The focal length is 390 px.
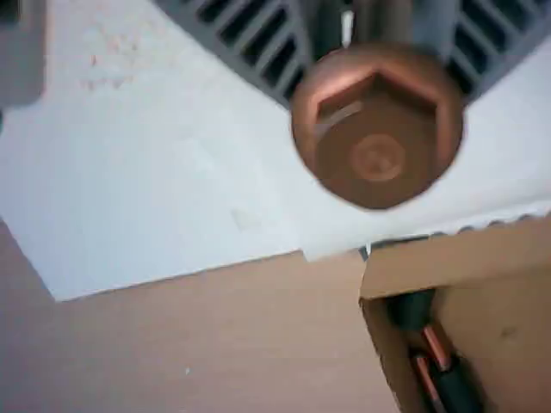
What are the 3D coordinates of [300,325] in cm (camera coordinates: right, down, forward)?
(3.1, 10.9, 34.6)

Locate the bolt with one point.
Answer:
(375, 126)

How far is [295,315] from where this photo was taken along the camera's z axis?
0.35m

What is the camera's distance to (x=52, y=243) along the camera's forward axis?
32.3cm

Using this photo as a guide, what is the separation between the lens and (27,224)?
323 mm

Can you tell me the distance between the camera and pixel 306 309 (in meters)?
0.34

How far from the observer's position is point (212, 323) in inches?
13.63

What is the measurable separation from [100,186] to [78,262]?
0.07 meters

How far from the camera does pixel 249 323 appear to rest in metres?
0.35

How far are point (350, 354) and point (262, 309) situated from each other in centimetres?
8.6

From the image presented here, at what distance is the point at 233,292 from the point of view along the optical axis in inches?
13.95

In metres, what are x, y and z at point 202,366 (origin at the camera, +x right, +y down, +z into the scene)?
(-0.054, 0.139, 0.332)

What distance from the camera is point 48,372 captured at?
309 millimetres

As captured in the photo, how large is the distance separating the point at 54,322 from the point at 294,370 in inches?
8.06

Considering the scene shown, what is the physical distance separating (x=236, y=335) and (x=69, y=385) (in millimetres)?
136
